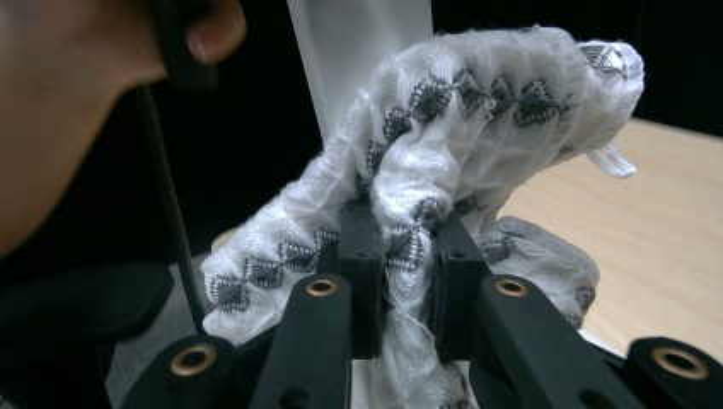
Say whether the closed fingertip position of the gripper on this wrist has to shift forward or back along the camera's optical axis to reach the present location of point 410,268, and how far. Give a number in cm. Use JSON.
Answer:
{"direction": "back", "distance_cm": 3.4}

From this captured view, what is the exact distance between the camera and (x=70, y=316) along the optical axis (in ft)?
1.113

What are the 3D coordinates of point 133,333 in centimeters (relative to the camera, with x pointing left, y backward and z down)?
(20.5, -33.2, 11.7)

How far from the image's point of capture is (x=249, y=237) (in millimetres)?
97

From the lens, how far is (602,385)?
47 mm

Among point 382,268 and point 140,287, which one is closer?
point 382,268

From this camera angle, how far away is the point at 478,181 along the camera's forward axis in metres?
0.096

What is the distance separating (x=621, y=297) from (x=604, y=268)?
0.108 ft

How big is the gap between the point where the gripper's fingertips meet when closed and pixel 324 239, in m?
0.023

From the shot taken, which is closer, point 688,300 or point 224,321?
point 224,321

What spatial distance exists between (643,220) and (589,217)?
1.81 inches

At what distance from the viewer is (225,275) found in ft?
0.313

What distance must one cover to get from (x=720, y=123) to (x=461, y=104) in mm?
1624

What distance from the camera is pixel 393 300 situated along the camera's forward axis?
8.0cm

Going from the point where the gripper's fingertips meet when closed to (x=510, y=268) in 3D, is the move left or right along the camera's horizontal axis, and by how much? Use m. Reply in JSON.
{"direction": "right", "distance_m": 0.032}

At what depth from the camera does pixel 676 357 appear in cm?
5.6

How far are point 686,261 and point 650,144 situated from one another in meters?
0.228

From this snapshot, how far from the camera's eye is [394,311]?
0.260ft

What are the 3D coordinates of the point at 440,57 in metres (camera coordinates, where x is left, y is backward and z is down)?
(-0.018, -0.082, -0.033)

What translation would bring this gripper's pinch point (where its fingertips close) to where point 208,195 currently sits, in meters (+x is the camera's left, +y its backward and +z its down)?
(0.469, -1.008, -0.034)

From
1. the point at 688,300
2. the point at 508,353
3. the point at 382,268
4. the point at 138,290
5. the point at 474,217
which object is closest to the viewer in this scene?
the point at 508,353

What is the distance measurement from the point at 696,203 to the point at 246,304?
1.463 ft

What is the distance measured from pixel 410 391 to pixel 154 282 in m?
0.369

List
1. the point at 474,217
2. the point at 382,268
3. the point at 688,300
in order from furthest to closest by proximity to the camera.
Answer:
the point at 688,300 → the point at 474,217 → the point at 382,268

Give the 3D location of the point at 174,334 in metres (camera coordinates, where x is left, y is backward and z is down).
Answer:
(0.583, -1.154, 0.410)

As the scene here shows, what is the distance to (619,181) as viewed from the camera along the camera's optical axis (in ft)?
1.354

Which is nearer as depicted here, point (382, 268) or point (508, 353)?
point (508, 353)
